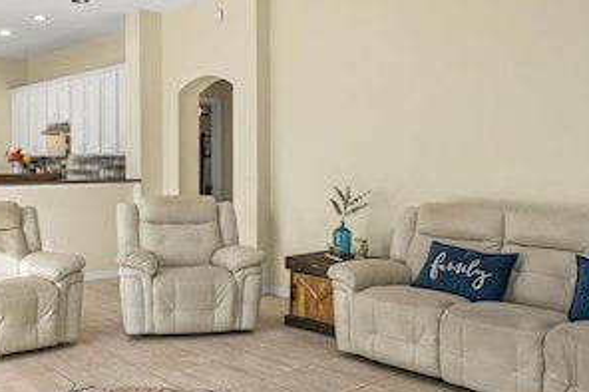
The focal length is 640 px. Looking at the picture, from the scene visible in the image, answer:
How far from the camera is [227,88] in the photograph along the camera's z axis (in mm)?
7995

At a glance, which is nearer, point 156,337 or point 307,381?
point 307,381

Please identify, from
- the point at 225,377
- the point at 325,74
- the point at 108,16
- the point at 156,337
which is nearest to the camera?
the point at 225,377

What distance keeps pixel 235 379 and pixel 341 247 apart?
1.58m

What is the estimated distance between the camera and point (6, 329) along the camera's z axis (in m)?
3.88

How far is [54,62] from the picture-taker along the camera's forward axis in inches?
349

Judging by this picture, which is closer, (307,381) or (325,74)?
(307,381)

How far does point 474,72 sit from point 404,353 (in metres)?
2.02

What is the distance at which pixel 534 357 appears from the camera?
3453 mm

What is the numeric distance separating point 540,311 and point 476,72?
5.65 ft

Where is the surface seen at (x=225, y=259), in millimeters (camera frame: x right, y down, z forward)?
(-528, 470, 4772)

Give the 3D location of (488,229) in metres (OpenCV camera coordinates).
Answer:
(1.19, 0.20, 4.30)

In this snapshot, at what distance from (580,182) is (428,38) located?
57.2 inches

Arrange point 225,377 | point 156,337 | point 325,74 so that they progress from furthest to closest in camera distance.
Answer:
point 325,74
point 156,337
point 225,377

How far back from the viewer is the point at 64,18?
681 cm

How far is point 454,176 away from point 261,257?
1.51 metres

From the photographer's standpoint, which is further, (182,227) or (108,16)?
(108,16)

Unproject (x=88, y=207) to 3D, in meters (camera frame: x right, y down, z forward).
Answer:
(-2.20, 0.13, 6.58)

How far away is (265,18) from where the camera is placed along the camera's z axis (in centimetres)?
593

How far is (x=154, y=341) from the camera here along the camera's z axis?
4485mm

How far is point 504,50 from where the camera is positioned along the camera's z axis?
452 centimetres

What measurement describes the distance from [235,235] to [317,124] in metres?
1.27

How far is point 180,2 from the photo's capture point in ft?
20.9
